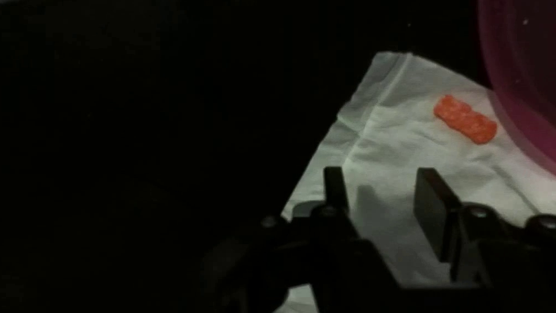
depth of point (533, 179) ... 19 cm
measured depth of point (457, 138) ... 20 cm
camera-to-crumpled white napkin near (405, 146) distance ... 21 cm
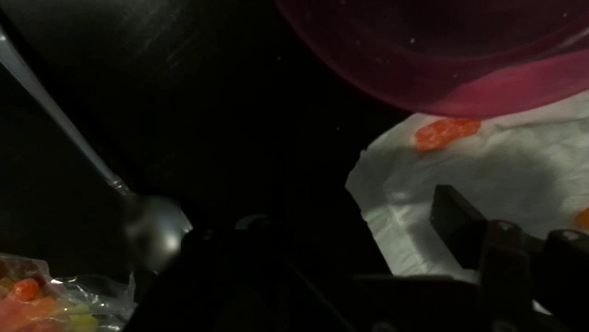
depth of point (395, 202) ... 19 cm
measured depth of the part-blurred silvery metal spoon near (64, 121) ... 15 cm
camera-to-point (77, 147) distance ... 16 cm
